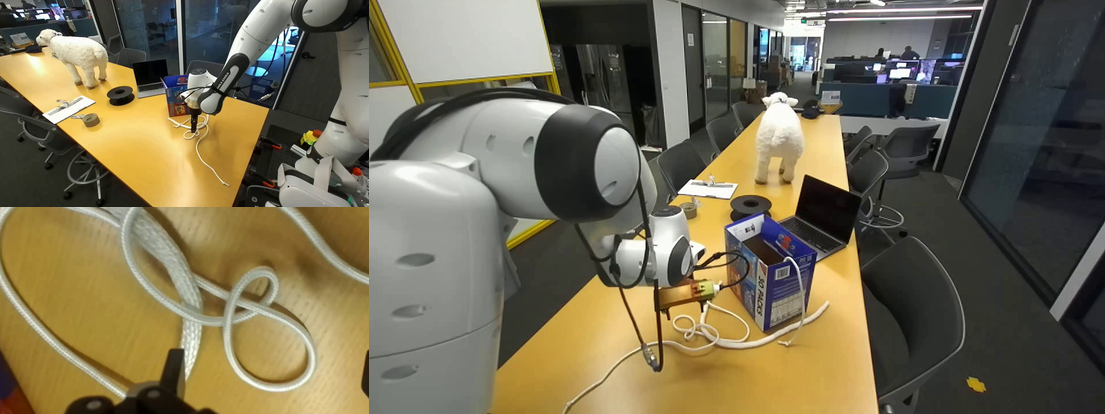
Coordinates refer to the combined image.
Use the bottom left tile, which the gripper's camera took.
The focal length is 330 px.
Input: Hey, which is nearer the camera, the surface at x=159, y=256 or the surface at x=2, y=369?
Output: the surface at x=159, y=256
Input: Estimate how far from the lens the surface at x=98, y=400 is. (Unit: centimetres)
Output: approx. 11.1 centimetres
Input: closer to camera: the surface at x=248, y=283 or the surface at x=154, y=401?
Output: the surface at x=154, y=401
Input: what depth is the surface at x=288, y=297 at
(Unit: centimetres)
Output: approx. 21.0 centimetres
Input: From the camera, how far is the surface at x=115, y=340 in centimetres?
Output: approx. 24.2 centimetres
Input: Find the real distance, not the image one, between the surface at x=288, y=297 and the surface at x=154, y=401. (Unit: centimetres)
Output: approx. 13.0 centimetres
